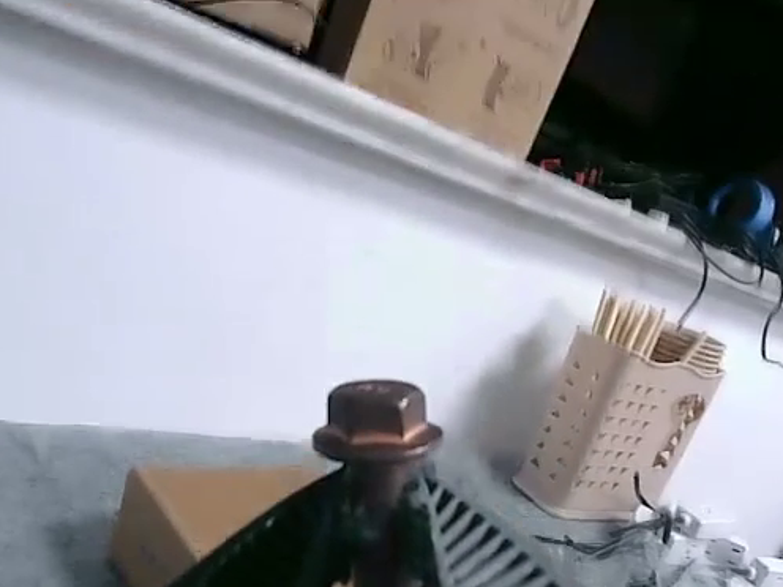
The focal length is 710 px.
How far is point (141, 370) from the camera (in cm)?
47.6
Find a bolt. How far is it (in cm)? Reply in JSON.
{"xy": [379, 551], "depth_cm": 11.1}
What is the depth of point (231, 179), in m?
0.456
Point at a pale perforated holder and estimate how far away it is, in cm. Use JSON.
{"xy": [621, 422], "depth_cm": 59.3}
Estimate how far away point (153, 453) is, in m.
0.467
